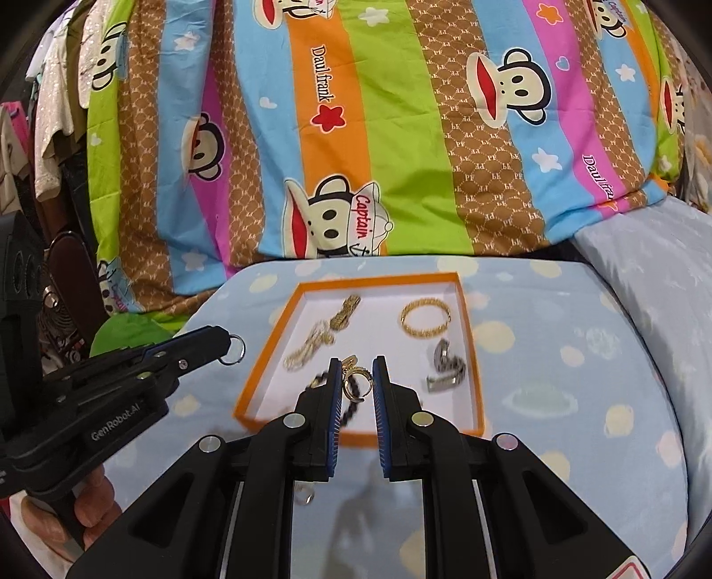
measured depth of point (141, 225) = 0.468 m.
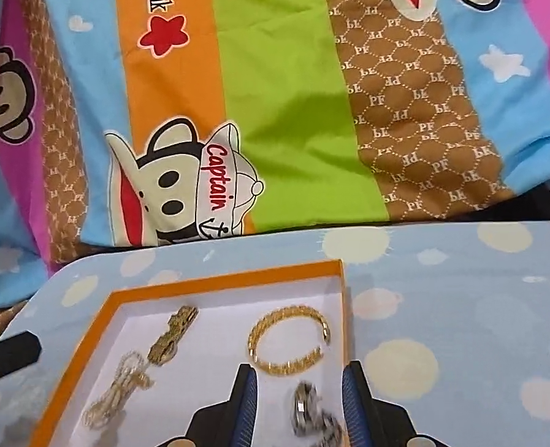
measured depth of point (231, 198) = 0.471 m.
